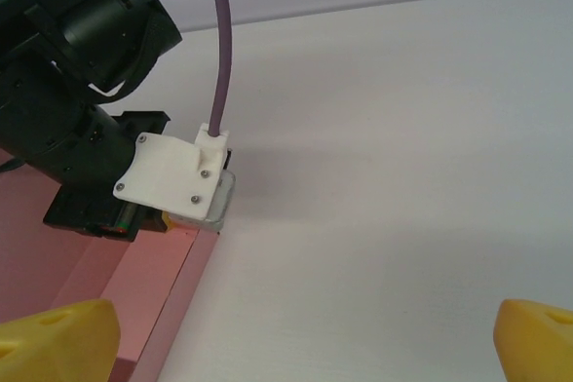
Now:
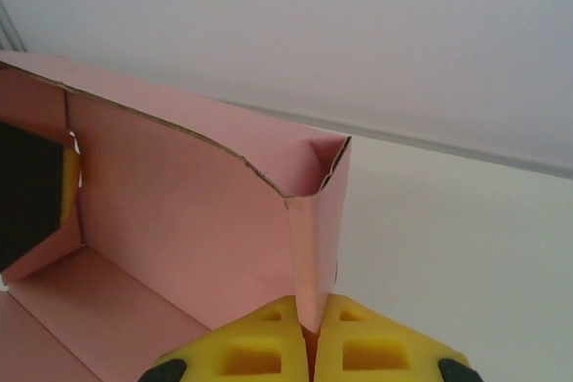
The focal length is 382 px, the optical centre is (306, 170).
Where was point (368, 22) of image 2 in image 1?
out of view
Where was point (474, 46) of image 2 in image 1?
out of view
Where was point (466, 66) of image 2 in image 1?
out of view
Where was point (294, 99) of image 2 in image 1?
[249, 3]
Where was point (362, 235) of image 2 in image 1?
[310, 89]
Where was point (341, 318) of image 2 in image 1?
on the gripper
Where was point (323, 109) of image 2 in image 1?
[276, 3]
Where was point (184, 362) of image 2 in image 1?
on the gripper
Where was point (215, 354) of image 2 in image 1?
on the gripper
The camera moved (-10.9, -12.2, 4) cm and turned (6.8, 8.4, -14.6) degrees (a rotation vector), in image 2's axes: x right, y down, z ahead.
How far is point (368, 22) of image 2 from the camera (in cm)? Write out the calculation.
In image 1: out of view, so can't triangulate
Depth by eye ~ 49.7 cm
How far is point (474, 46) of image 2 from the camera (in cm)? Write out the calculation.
In image 1: out of view, so can't triangulate
Depth by eye ~ 47.7 cm
